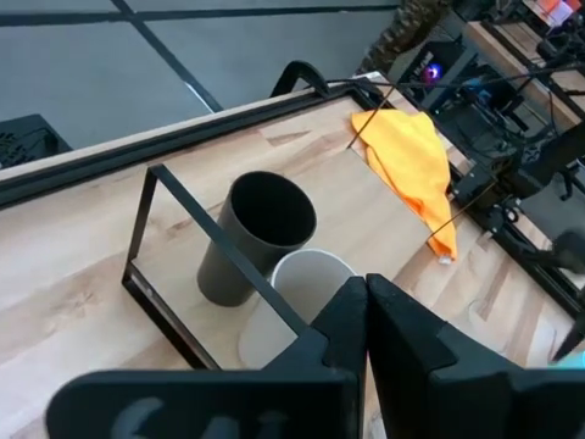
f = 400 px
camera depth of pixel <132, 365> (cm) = 38
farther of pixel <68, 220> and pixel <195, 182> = pixel <195, 182>
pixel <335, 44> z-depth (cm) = 306
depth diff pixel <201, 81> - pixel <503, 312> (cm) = 140
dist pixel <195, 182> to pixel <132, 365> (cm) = 24
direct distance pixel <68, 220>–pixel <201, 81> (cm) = 179
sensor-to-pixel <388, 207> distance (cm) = 60
